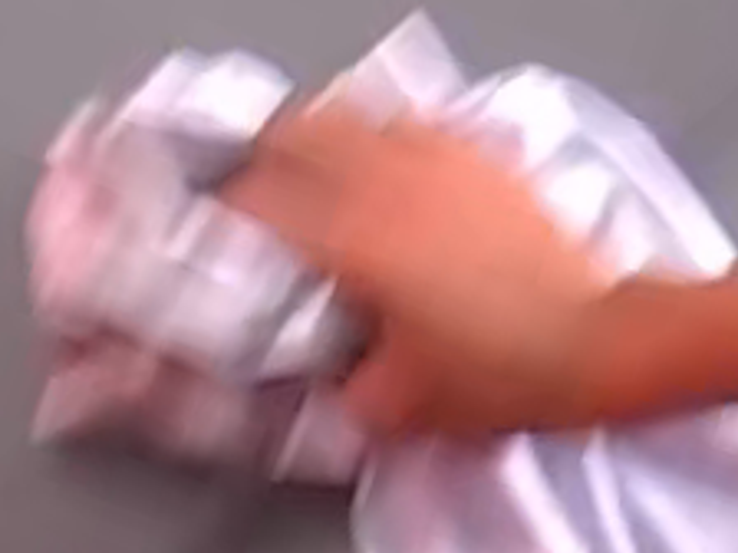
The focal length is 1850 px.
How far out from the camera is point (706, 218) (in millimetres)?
651

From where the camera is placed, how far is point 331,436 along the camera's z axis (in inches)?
25.02

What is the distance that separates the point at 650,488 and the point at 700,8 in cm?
18.9

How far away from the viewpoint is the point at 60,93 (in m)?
0.73

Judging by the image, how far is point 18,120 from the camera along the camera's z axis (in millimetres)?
729

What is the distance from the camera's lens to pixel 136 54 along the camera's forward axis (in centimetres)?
73.3

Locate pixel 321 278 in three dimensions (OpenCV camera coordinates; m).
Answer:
(-0.015, 0.001, 0.601)

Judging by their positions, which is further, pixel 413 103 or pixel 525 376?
pixel 413 103

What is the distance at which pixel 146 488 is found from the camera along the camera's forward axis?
66.4 cm

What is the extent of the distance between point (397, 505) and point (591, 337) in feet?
0.38

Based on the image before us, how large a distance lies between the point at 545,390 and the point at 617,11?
0.624 feet

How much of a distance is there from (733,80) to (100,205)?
0.26 m

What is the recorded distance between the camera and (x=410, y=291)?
597 millimetres

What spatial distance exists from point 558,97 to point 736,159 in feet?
0.36

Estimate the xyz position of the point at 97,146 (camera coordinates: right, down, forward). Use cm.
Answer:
(-9.2, -4.4, 63.1)

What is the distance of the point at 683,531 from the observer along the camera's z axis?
64.9cm

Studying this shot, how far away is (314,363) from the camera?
604mm

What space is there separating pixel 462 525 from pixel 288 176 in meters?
0.14

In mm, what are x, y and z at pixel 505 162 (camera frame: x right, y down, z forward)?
(48, -40, 651)
